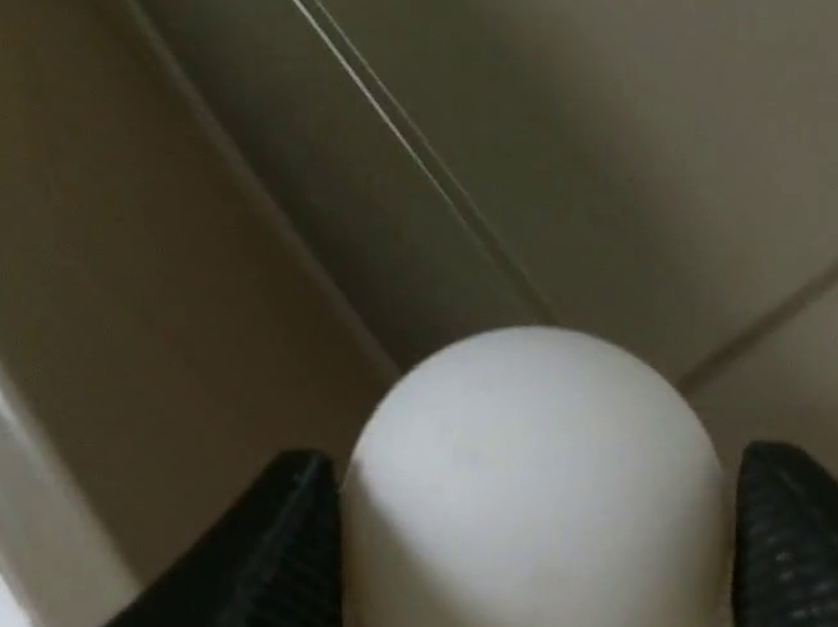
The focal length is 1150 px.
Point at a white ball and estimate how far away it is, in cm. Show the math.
Position in the image: (536, 490)
Endpoints: (343, 500), (723, 500)
Apparent size = 723 - 343 = 380 px
Real size ≈ 3.6 cm
Depth = focal length * real size / apparent size = 1150 * 3.6 / 380 = 10.9 cm
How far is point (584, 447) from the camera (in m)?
0.106
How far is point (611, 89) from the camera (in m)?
0.233
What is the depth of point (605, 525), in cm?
10.3
